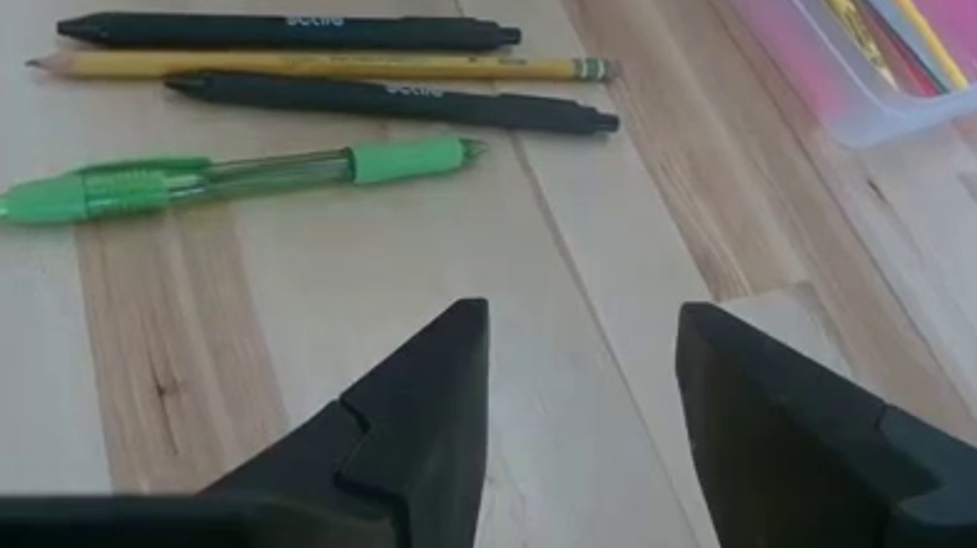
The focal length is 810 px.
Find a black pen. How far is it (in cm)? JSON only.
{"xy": [267, 90], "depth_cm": 24.0}
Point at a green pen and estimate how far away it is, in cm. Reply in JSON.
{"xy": [140, 185], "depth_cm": 20.8}
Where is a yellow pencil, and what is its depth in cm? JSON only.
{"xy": [90, 63], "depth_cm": 22.6}
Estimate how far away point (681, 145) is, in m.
0.298
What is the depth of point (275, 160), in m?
0.229
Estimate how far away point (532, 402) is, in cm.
22.2
